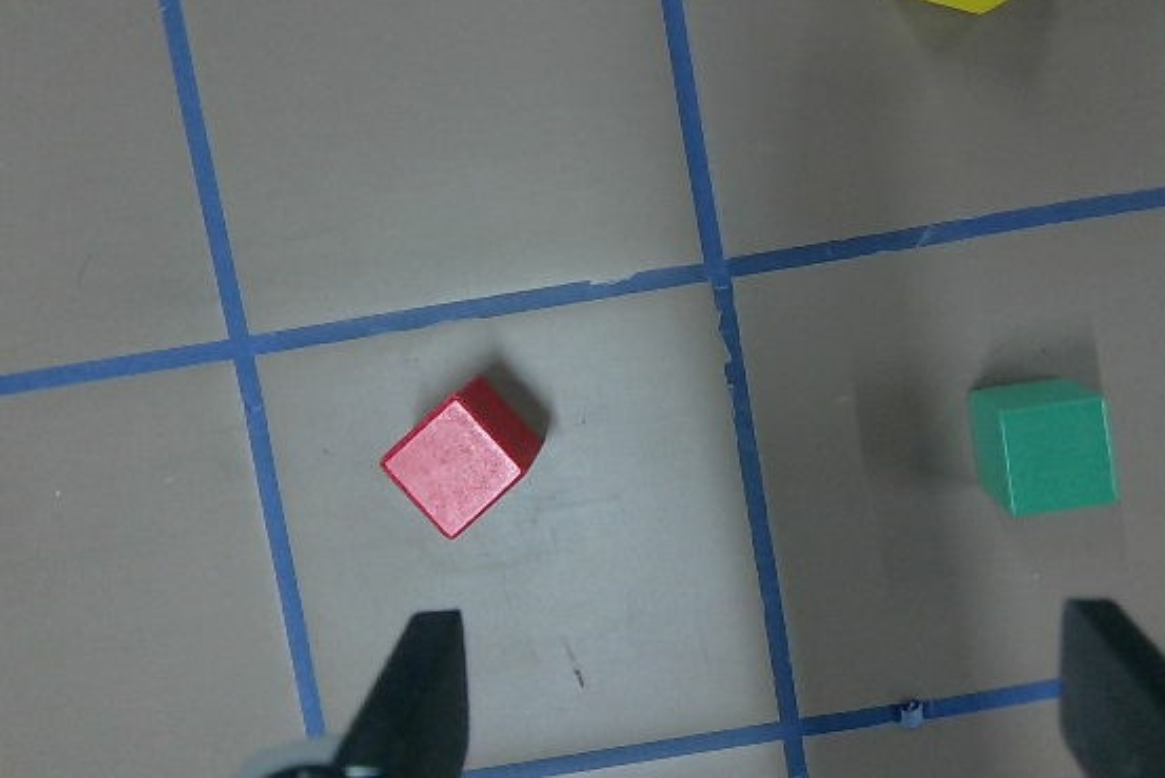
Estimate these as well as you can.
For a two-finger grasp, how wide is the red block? 61 millimetres
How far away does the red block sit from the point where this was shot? 440 millimetres
